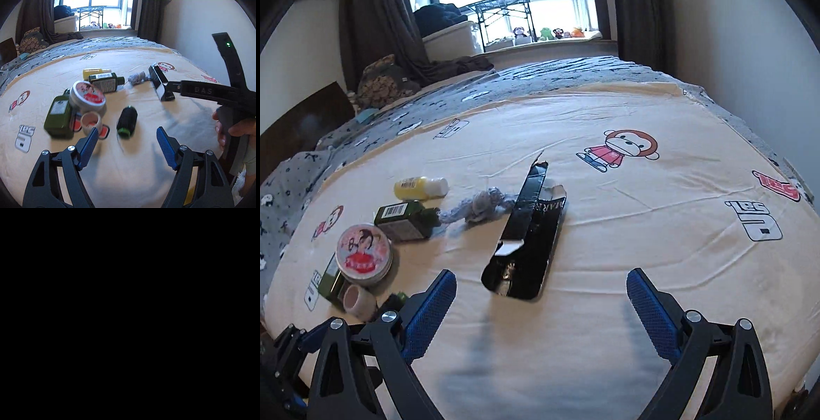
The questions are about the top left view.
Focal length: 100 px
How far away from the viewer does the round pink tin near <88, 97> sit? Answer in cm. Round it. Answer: Somewhere near 15 cm.
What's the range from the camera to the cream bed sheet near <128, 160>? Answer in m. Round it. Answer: 0.12 m, roughly.
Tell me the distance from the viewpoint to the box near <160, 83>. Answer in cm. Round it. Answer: It's 22 cm away.
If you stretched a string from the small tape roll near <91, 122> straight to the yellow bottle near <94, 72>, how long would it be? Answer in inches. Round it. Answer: Best guess: 6 in.
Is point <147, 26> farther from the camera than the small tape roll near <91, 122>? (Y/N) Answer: Y.
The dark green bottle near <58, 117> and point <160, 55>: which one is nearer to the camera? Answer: It looks like the dark green bottle near <58, 117> is nearer.
